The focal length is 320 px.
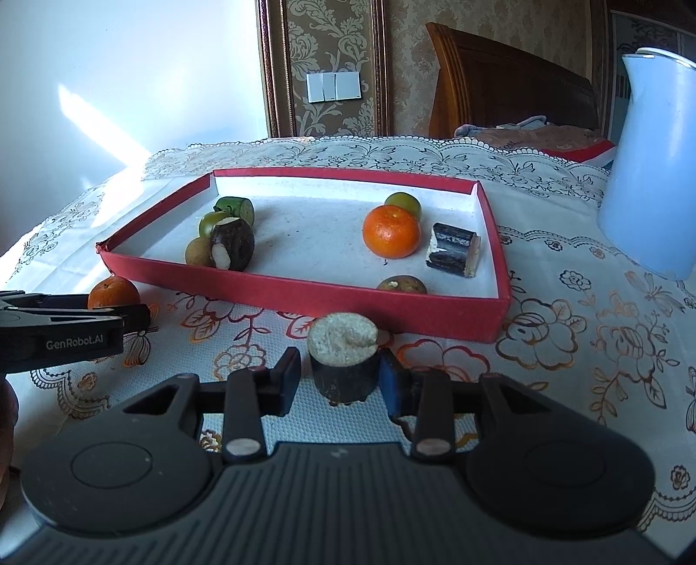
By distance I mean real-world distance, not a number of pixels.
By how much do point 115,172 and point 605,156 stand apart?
1982mm

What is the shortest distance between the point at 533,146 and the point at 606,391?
1022 millimetres

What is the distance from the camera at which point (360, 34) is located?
784 mm

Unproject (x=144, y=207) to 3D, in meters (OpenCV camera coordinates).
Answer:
(-0.272, -0.096, 0.388)

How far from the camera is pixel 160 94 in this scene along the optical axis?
0.684 metres

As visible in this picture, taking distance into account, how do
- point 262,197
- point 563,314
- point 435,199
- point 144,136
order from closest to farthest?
1. point 563,314
2. point 435,199
3. point 262,197
4. point 144,136

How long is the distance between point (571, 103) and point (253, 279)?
2.185 meters

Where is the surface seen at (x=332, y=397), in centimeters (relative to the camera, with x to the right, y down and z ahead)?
(-0.3, 5.6, 14.2)

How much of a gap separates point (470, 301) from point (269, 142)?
1.861 ft

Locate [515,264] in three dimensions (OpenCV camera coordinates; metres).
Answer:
(0.141, -0.009, 0.233)

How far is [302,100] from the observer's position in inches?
32.42

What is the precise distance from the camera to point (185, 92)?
71.3cm

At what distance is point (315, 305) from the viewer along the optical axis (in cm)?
19.0

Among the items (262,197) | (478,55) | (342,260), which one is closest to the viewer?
(342,260)

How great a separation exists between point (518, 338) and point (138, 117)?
963 millimetres

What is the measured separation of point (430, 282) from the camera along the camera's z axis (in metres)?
0.221

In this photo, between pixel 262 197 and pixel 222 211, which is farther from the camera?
pixel 262 197

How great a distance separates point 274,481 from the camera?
1.83 inches

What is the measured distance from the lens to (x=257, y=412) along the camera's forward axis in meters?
0.070

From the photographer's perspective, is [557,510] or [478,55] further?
[478,55]

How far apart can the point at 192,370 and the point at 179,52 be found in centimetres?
87.7

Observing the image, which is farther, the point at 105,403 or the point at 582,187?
the point at 582,187

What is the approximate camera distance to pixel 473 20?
95.9 centimetres
